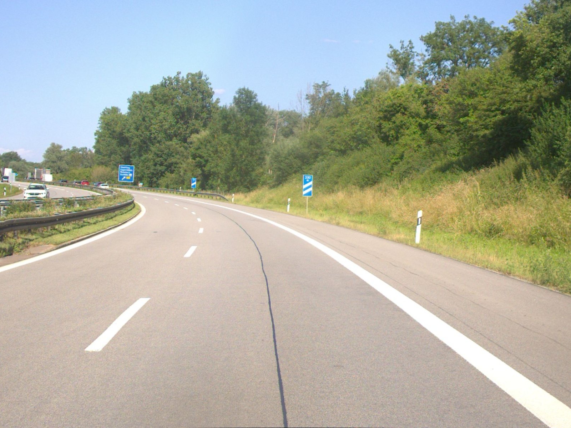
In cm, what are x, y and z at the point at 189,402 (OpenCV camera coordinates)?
(-71, 138, 901)

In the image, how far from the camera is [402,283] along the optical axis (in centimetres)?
2071

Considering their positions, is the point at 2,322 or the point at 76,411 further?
the point at 2,322

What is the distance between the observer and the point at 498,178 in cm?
5135

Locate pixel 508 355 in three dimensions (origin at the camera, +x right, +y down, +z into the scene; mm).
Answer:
(2109, 1335, 11603)

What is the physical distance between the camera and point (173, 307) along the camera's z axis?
16.4 m

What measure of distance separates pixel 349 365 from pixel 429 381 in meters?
1.12

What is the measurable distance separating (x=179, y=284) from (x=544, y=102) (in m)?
40.5

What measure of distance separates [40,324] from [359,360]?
4.76m

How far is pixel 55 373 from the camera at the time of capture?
10516 millimetres

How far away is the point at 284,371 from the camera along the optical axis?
1054 centimetres

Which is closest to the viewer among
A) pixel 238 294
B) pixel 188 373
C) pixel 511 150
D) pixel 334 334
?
pixel 188 373

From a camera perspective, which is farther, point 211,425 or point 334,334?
point 334,334

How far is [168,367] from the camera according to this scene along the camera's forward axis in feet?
35.5

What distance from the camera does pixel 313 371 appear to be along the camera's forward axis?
10.5 meters

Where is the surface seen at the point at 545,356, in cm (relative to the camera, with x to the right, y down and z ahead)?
(246, 133, 1156)

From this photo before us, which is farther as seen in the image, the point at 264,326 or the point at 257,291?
the point at 257,291

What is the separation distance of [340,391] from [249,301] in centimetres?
784

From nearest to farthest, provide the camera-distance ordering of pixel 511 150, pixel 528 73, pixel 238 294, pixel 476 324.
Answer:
pixel 476 324 < pixel 238 294 < pixel 528 73 < pixel 511 150

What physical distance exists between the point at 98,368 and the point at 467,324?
5179 millimetres

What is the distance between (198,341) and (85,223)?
33.5 meters

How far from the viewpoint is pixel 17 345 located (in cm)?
1244

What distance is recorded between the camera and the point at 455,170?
6479 cm
